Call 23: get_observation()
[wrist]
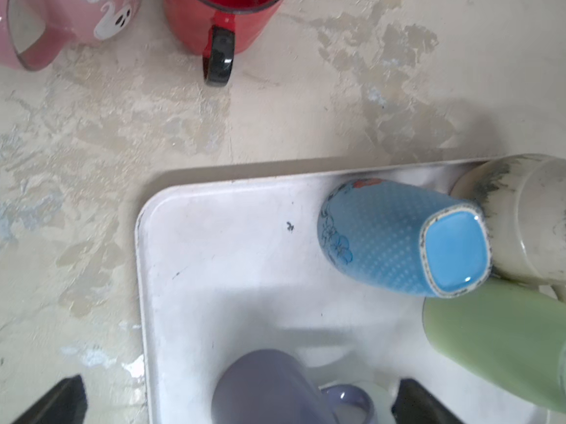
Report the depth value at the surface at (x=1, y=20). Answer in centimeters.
Its depth is about 12.6 cm.
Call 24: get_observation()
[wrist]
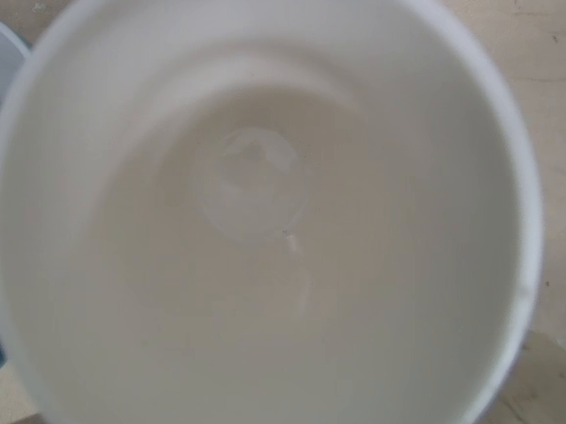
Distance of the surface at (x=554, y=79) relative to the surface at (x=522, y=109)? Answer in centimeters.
Around 3.2 cm, point to point.
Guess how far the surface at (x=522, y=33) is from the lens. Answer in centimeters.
It's roughly 23.8 cm from the lens.
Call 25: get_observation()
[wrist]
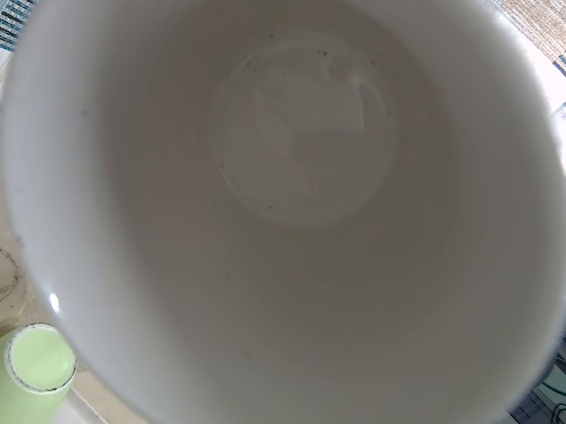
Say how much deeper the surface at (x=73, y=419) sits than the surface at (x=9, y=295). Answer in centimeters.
Close to 7.0 cm.
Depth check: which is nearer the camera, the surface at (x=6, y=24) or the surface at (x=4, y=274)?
Closer: the surface at (x=4, y=274)
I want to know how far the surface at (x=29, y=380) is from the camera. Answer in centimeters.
Roughly 23.1 cm.
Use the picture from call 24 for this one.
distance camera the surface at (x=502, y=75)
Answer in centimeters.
Looks like 23.4 cm.
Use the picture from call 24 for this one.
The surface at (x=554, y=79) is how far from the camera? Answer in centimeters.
Depth: 24.0 cm.
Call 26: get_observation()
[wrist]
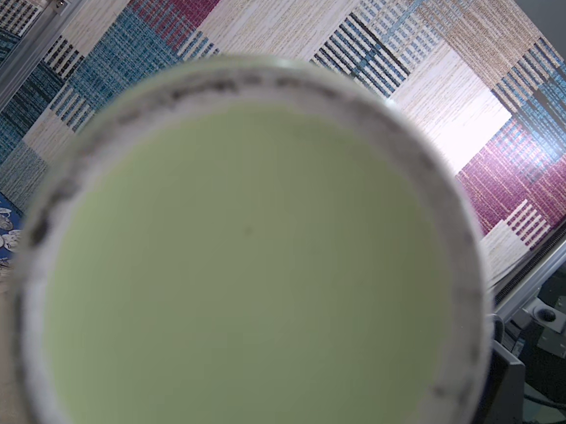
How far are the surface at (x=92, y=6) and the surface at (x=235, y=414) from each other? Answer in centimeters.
Roughly 74.1 cm in a straight line.
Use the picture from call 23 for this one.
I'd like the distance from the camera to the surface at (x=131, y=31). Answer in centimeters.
The camera is 23.8 cm from the surface at (x=131, y=31).
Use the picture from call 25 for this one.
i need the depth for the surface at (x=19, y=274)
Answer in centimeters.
Around 29.1 cm.
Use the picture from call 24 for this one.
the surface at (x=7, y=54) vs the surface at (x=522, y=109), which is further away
That's the surface at (x=522, y=109).
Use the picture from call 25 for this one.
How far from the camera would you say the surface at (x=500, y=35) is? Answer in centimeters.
Roughly 5.1 cm.
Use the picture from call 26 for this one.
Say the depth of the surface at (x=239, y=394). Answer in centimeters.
It's 8.4 cm away.
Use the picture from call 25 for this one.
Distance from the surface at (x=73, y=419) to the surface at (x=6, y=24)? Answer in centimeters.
That's roughly 59.9 cm.
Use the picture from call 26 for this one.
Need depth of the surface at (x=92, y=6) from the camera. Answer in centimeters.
56.8 cm from the camera.
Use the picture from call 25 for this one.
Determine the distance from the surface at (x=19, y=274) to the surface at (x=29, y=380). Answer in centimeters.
My estimate is 10.7 cm.
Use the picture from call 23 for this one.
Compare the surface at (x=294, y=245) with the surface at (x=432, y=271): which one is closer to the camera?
Closer: the surface at (x=432, y=271)
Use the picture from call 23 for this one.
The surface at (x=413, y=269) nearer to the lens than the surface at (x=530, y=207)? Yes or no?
Yes
